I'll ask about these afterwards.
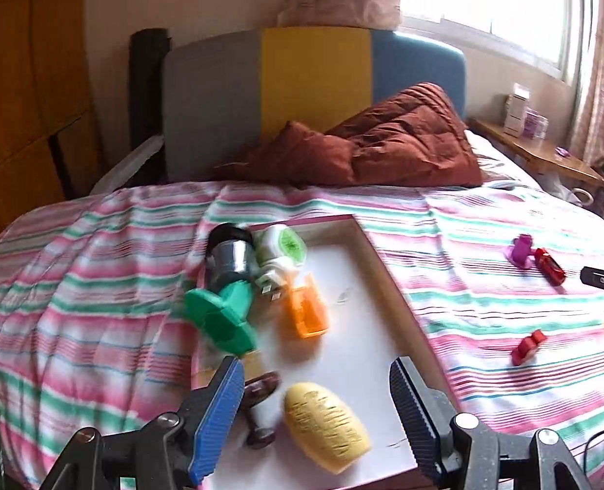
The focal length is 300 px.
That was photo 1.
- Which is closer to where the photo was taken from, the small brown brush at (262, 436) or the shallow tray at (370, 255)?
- The small brown brush is nearer.
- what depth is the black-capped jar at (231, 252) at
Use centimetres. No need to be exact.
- 30 centimeters or so.
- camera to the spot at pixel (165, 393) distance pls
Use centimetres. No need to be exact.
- Approximately 22 centimeters.
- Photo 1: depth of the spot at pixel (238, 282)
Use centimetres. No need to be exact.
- The camera is 28 centimeters from the spot at pixel (238, 282).
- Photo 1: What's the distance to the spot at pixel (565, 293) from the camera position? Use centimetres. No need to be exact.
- 31 centimeters.
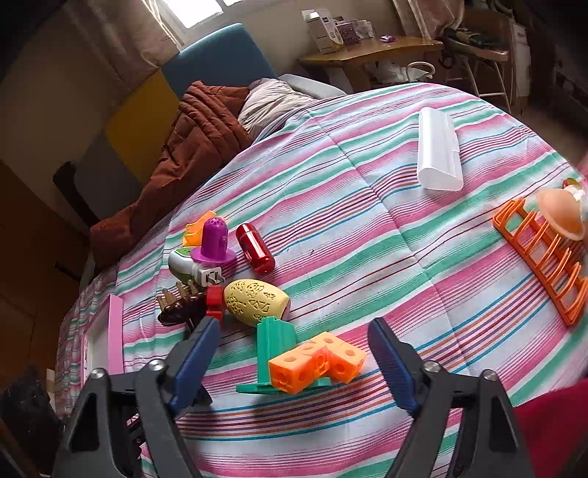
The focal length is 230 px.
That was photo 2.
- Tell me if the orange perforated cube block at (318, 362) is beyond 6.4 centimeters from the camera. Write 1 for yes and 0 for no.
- 1
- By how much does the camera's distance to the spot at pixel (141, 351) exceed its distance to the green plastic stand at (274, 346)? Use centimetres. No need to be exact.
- I'd say 10 centimeters.
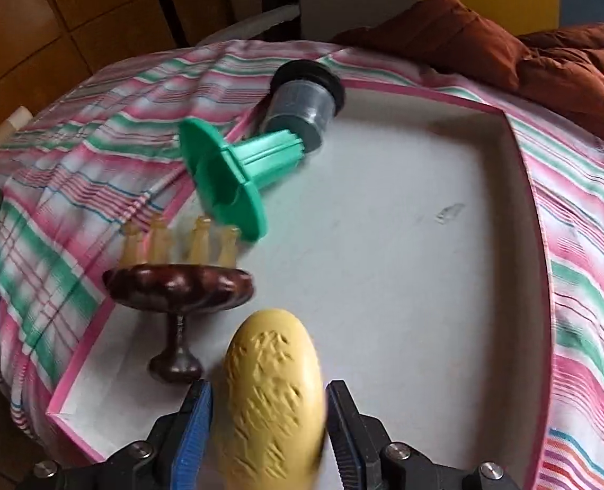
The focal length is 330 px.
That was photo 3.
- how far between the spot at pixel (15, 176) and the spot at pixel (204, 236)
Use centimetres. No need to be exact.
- Approximately 47 centimeters.
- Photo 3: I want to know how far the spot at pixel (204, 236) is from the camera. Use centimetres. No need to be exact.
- 12 centimeters from the camera.
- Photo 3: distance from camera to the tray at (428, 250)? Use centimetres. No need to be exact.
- It's 16 centimeters away.
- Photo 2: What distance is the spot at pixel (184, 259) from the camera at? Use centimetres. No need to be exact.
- The camera is 24 centimeters from the spot at pixel (184, 259).
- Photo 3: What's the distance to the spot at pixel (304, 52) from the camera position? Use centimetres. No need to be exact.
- Its depth is about 40 centimeters.
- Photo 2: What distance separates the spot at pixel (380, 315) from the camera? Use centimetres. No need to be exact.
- About 17 centimeters.
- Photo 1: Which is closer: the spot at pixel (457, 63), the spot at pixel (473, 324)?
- the spot at pixel (473, 324)
